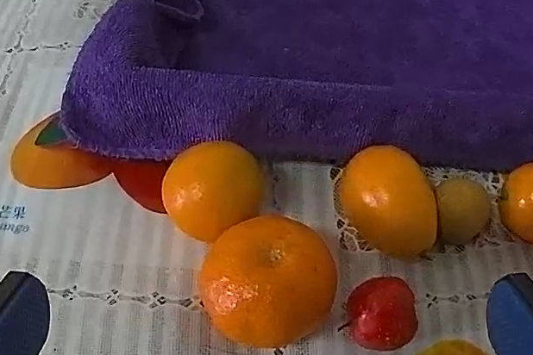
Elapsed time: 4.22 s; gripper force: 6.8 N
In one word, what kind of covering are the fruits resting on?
Tablecloth
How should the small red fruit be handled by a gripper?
It should be grasped gently around its sides to avoid bruising or crushing it.
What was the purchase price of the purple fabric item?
The photo cannot show that.
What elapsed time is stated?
4.22 s
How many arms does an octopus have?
An octopus has eight arms.
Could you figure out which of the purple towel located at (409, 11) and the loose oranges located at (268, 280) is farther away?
the purple towel
